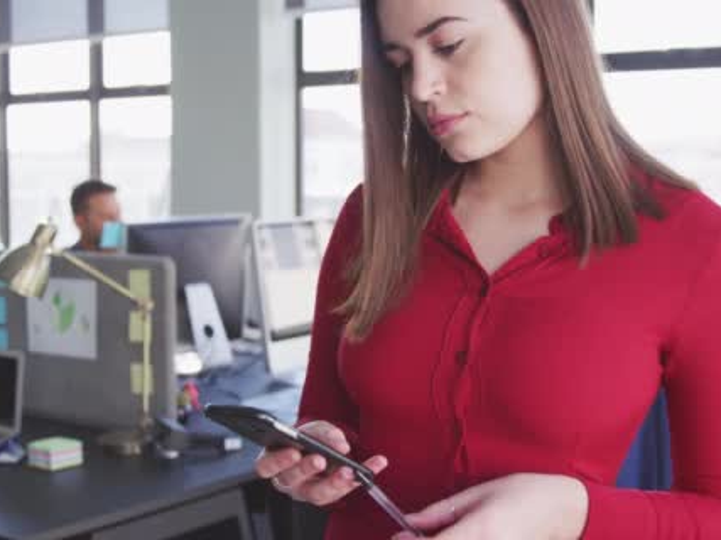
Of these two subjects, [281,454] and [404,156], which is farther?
[404,156]

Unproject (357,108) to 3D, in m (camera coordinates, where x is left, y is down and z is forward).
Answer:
(0.00, -0.20, 1.23)

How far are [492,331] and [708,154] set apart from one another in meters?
3.34

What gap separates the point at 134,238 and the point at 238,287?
0.42 m

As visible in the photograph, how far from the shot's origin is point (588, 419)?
95 cm

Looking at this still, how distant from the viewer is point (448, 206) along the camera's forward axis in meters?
1.10

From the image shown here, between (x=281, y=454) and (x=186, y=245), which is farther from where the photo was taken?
(x=186, y=245)

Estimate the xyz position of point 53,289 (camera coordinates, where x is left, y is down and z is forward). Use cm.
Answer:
(80, 5, 266)

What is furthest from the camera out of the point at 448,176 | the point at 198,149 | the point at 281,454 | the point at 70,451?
the point at 198,149

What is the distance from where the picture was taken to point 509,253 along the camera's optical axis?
1038 millimetres

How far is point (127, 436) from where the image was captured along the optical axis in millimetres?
2360

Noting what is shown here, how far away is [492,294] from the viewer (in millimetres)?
999

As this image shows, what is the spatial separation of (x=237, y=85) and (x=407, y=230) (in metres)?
4.10

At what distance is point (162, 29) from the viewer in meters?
5.55

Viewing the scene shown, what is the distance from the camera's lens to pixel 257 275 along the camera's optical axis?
2.88 m

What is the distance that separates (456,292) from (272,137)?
4146mm

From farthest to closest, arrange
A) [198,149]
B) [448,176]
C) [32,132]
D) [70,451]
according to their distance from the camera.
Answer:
[32,132], [198,149], [70,451], [448,176]

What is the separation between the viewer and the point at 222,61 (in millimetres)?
5087

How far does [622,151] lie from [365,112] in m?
0.29

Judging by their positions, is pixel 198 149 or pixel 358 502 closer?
pixel 358 502

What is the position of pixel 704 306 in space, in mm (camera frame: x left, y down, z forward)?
(-315, 33, 921)

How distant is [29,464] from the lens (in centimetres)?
222

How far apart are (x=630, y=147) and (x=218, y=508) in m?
1.38
